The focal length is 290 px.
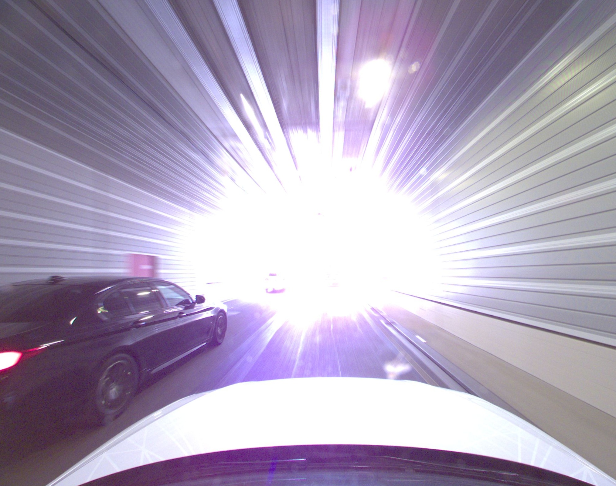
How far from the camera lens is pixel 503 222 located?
4.40 metres

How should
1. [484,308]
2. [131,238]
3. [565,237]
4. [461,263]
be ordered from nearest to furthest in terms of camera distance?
[565,237] → [484,308] → [461,263] → [131,238]

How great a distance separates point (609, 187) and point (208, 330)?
594 centimetres

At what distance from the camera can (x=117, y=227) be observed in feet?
28.0

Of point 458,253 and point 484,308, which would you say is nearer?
point 484,308

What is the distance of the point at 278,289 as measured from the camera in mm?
17773

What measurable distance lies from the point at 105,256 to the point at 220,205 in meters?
8.41

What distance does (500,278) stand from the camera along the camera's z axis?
4461 millimetres

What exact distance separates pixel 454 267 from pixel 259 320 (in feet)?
17.7

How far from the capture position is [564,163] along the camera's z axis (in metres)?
3.29

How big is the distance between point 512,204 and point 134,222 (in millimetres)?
9659

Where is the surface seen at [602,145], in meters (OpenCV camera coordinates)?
(2.91, -0.94, 2.84)

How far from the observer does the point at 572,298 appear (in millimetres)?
3105

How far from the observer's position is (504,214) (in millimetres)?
4381

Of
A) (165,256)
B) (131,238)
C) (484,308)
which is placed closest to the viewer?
(484,308)

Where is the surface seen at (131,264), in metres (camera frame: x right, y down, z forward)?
(-5.33, 0.70, 9.19)

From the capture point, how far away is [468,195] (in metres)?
5.50

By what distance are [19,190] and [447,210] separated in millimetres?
8600

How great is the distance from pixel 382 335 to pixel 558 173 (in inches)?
172

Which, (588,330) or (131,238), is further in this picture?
(131,238)

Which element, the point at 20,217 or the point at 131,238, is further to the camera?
the point at 131,238

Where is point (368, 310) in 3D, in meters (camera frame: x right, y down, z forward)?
(2.21, 2.42, 10.35)

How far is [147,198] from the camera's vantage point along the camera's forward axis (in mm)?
10011
